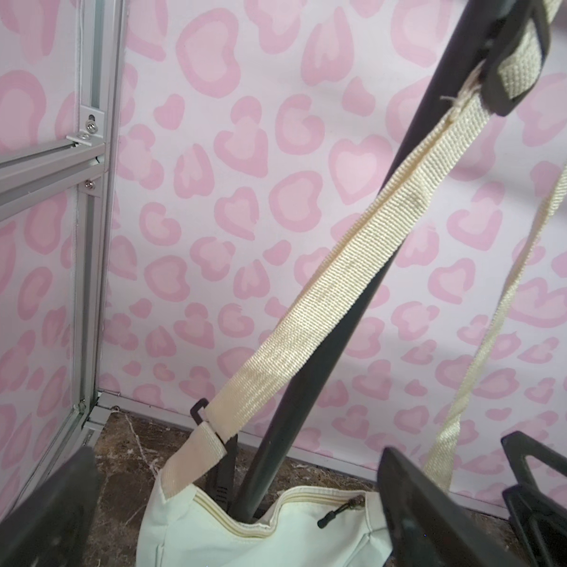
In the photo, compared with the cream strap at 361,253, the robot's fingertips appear lower.
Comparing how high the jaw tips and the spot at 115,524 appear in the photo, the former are higher.
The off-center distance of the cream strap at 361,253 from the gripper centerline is 0.06 m to the right.
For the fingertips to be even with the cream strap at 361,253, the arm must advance 0.08 m.
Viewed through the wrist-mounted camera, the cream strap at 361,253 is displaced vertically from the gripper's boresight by 0.03 m up.
